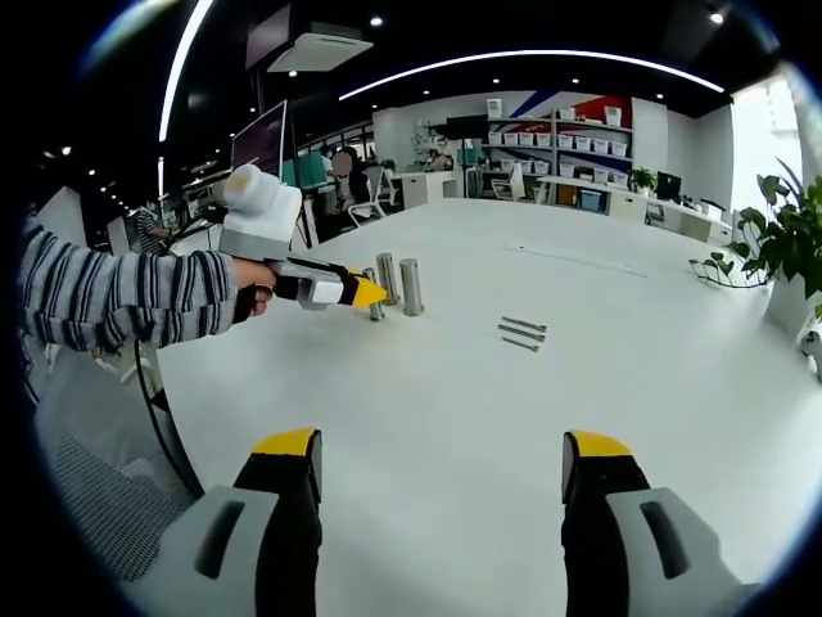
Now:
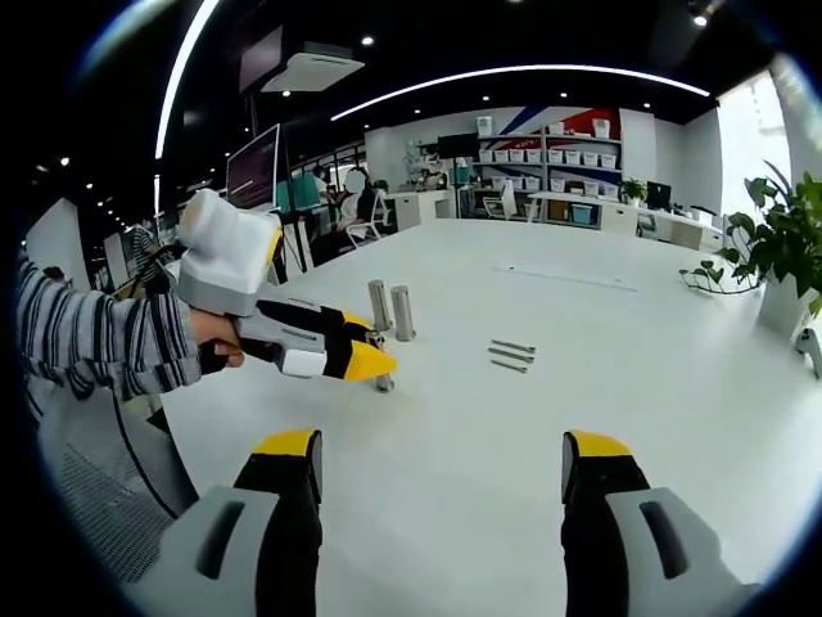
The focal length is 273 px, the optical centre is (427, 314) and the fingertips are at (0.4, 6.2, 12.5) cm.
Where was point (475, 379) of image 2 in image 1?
[484, 357]
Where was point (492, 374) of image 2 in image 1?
[502, 351]
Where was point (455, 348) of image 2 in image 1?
[464, 324]
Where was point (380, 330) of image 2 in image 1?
[386, 305]
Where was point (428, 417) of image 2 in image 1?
[434, 393]
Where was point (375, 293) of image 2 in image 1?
[383, 266]
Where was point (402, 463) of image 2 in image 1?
[406, 441]
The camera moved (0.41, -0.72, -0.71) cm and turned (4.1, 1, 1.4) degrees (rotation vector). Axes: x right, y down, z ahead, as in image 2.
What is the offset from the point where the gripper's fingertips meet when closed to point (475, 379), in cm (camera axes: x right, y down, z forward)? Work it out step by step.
Match in image 1: (484, 357)
Lens distortion: small
Corrected for the turn = (484, 357) rotated by (-4.1, -1, -1.4) degrees = (481, 376)
Shift in x = 481 - 475 = 6 px, too small to triangulate
Estimated depth ≈ 25.7 cm
Right of the camera ≈ 4.7 cm
Down from the camera ≈ 6.3 cm
From the fingertips = (right, down, depth) - fingertips = (4.7, 6.3, 25.7) - (0.4, 6.2, 12.5) = (4.3, 0.1, 13.2) cm
Between the fingers? no
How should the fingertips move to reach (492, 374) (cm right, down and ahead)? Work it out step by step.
Match in image 1: (502, 351)
Lens distortion: small
Corrected for the turn = (502, 351) rotated by (-4.1, -1, -1.4) degrees = (499, 369)
Shift in x = 499 - 492 = 7 px, too small to triangulate
Estimated depth ≈ 26.0 cm
Right of the camera ≈ 6.5 cm
Down from the camera ≈ 5.9 cm
From the fingertips = (right, down, depth) - fingertips = (6.5, 5.9, 26.0) - (0.4, 6.2, 12.5) = (6.1, -0.3, 13.5) cm
Between the fingers? no
